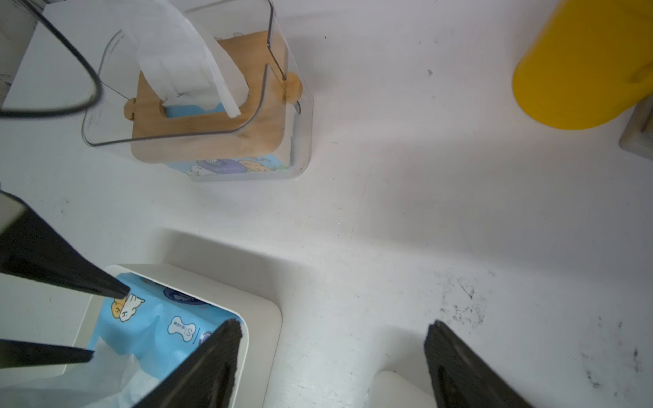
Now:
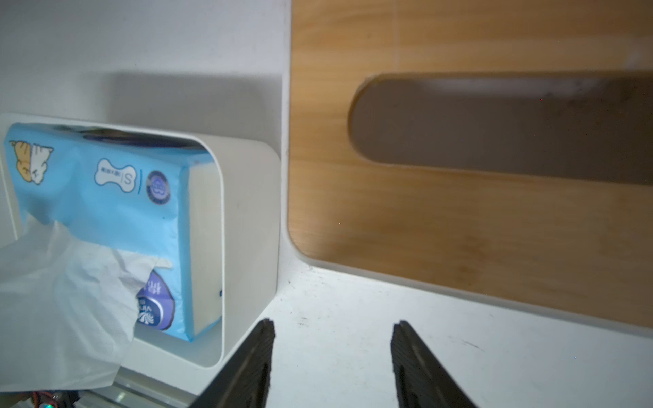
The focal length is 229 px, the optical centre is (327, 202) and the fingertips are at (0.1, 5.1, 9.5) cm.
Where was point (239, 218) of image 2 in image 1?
[250, 367]
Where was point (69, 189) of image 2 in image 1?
[147, 332]
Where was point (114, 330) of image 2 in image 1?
out of view
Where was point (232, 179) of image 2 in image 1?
[252, 340]
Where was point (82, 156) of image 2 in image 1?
[163, 311]
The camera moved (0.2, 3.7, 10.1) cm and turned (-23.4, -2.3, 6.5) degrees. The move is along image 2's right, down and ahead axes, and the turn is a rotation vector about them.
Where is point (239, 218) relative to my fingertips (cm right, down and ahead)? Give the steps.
Match in image 1: (250, 367)
Lens distortion: small, but non-square pixels can throw off triangulation
Estimated depth: about 12.1 cm
Right of the camera = (x - centre x) * depth / focal length = (239 - 327) * 12.1 / 229 = -4.6 cm
Down from the camera = (y - centre y) * depth / focal length = (218 - 202) * 12.1 / 229 = 0.8 cm
Offset = (right, down, depth) - fingertips = (-4.6, 0.8, 12.1) - (0.1, 5.1, 9.5) = (-4.7, -4.3, 2.6) cm
Between the fingers? no
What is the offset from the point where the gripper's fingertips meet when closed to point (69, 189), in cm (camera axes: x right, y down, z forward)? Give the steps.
Match in image 1: (147, 332)
Lens distortion: small
Without the rotation = (147, 332) rotated by (23.4, 2.3, -6.5) degrees = (193, 240)
Shift in x = 193 - 69 = 124 px
Pixels from centre = 193 - 327 = -134 px
Depth = (focal length * move right - pixels from centre * move ahead) / shift = (229 * 0.2 - (-134) * 10.1) / 124 = (45.8 - (-1353.4)) / 124 = 1399.2 / 124 = 11.3 cm
Right of the camera = (x - centre x) * depth / focal length = (69 - 327) * 11.3 / 229 = -12.7 cm
Down from the camera = (y - centre y) * depth / focal length = (189 - 202) * 11.3 / 229 = -0.6 cm
Offset = (right, down, depth) - fingertips = (-12.7, -0.6, 11.3) - (0.1, 5.1, 9.5) = (-12.8, -5.7, 1.8) cm
Between the fingers? no
